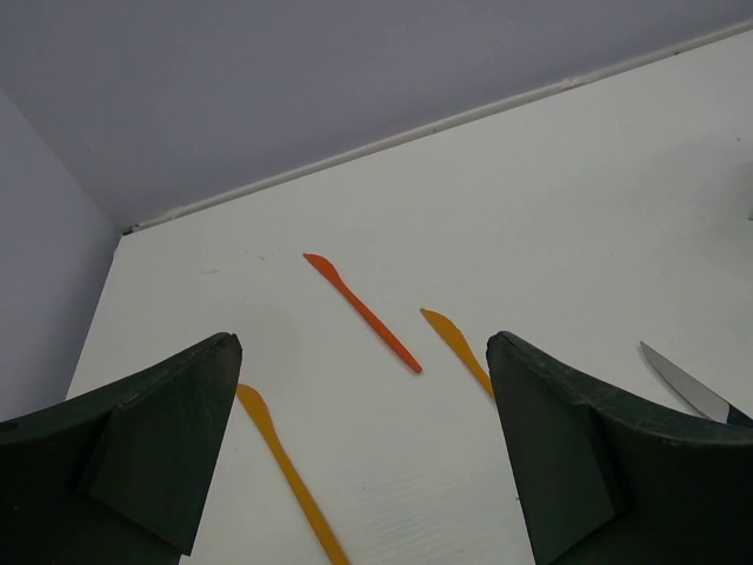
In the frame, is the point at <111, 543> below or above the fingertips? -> Below.
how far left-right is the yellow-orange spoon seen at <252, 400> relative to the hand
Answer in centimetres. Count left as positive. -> 8.8
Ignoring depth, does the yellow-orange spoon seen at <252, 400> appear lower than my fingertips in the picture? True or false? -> True.
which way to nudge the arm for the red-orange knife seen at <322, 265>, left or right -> left
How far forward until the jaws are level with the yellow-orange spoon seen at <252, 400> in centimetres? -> 6.9
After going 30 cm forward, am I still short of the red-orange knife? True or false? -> False.
